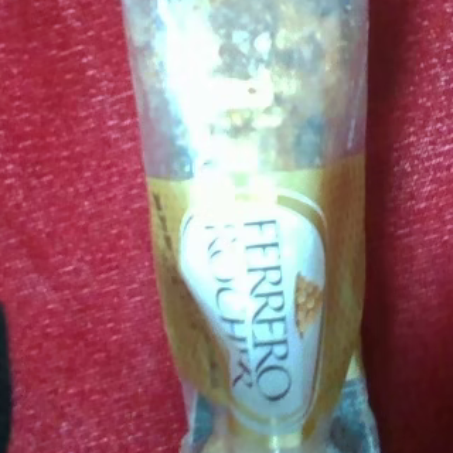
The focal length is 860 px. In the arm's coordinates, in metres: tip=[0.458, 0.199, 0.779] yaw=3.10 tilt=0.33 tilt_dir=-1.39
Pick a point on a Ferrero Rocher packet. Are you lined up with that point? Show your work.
Ferrero Rocher packet: at (255, 198)
Spot straight below the gripper: (247, 328)
Gap right in the image ≈ 0.001 m
Gap up in the image ≈ 0.020 m
Image right, in the arm's axes = (cos(yaw), sin(yaw)) = (cos(3.10), sin(3.10)) = (-0.999, 0.042)
Image up, in the arm's axes = (-sin(yaw), cos(yaw)) = (-0.042, -0.999)
Move = gap right * image right + gap up * image up = 0.001 * (-0.999, 0.042) + 0.020 * (-0.042, -0.999) = (-0.002, -0.020) m
Goal = tip + move = (0.458, 0.199) + (-0.002, -0.020) = (0.456, 0.179) m
Distance to move = sqrt((-0.002)^2 + (-0.020)^2) = 0.02010 m
Lined up (within 0.02 m)? 0.02010 >= 0.02, so no
